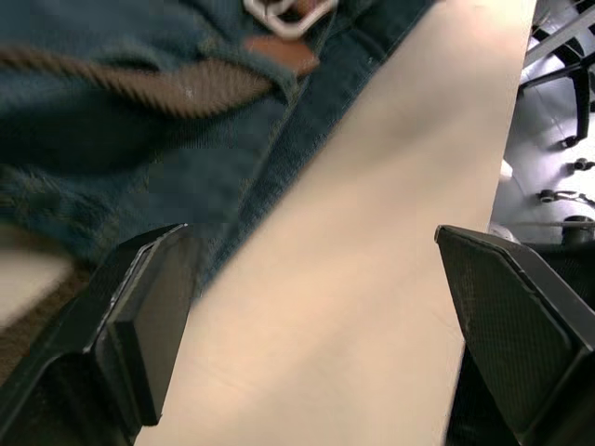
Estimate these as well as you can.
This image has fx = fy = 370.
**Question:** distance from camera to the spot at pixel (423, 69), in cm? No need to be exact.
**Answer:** Close to 26 cm.

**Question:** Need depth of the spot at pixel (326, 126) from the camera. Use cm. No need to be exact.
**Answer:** Depth: 19 cm.

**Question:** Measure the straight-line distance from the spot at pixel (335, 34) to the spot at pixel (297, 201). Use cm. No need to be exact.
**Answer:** approx 11 cm

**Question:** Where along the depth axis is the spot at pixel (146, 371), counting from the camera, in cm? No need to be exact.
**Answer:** It's about 6 cm away.

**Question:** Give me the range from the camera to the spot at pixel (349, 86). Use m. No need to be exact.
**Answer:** Looks like 0.21 m.

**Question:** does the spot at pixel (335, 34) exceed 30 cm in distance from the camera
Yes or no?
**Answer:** no

